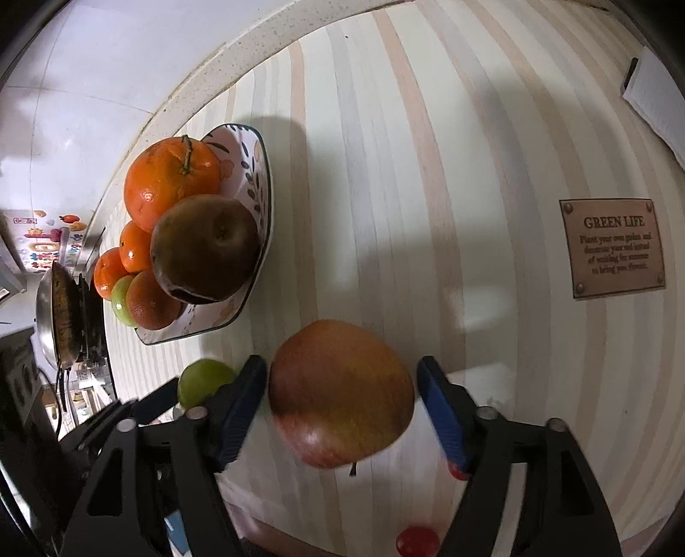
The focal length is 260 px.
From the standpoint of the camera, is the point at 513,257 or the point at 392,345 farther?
the point at 392,345

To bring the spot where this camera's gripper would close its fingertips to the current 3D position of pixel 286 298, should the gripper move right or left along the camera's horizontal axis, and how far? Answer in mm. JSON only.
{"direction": "left", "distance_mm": 35}

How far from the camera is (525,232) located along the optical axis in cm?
10.0

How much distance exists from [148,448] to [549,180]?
0.20 metres

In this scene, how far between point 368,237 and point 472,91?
0.11m

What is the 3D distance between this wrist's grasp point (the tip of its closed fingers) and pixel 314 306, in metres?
0.04

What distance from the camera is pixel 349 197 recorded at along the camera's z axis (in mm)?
143

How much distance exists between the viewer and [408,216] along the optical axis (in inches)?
5.03

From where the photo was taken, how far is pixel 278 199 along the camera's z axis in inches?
6.60

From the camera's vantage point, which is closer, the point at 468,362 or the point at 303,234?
the point at 468,362

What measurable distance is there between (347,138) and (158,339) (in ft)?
0.78

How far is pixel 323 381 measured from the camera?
0.10 meters

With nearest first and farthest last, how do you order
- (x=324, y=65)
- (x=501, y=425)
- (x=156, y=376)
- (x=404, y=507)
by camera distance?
1. (x=501, y=425)
2. (x=404, y=507)
3. (x=324, y=65)
4. (x=156, y=376)

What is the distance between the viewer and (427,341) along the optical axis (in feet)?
0.41

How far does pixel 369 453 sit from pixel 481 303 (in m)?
0.08

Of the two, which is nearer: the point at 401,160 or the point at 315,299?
the point at 401,160

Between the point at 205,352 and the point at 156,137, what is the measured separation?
0.30m

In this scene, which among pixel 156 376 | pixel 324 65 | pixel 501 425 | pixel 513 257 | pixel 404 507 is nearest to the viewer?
pixel 501 425

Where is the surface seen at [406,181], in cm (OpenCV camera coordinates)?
(3.5, -5.8, 12.7)

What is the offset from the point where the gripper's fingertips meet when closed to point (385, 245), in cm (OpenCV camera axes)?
(2.2, -6.0, 0.5)

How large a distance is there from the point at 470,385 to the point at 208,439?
0.12 m

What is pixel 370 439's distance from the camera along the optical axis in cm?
9.3

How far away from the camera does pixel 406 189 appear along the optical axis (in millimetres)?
128

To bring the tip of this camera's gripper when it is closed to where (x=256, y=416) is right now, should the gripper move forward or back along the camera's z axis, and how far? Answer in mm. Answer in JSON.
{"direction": "forward", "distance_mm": 54}

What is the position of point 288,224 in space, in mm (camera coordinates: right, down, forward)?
(-33, -43, 163)

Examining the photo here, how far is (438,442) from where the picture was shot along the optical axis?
0.12 meters

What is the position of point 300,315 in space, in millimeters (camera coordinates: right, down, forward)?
(-24, 14, 160)
